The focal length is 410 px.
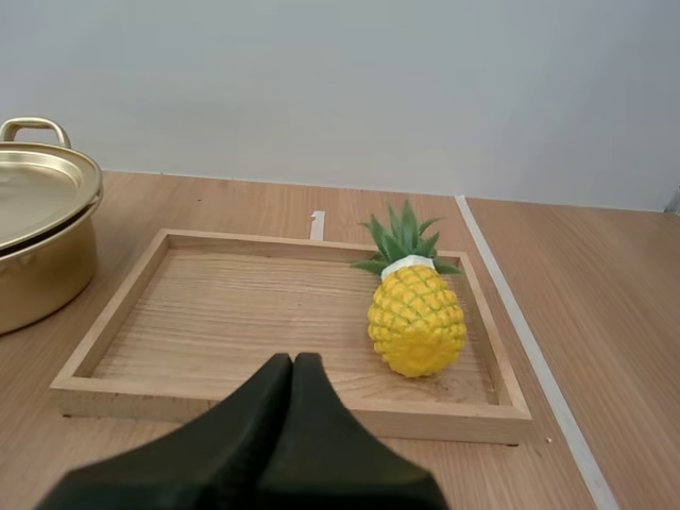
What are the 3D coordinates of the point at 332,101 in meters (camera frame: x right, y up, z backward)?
(-0.011, 0.166, -0.433)

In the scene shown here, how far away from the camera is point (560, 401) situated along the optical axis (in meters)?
0.27

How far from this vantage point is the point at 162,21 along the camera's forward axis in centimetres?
38.8

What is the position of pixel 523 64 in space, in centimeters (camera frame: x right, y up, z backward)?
(18.2, 19.6, -41.1)

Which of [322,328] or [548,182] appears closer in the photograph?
[322,328]

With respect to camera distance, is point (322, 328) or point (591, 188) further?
point (591, 188)

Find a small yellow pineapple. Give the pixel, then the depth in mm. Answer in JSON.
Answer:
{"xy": [415, 312], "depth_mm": 232}

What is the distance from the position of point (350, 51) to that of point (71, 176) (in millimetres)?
273

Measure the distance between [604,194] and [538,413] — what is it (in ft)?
1.16

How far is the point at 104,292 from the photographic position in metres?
0.32

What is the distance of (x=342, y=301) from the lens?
318mm

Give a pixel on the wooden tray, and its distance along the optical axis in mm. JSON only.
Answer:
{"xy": [117, 328], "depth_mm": 272}

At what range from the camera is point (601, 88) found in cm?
42.5

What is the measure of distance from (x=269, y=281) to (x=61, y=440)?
0.541 feet

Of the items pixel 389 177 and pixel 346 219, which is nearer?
pixel 346 219

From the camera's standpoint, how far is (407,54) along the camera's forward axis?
0.41 metres

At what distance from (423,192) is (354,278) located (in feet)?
0.66

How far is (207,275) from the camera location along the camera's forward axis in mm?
328

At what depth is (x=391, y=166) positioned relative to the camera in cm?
47.6
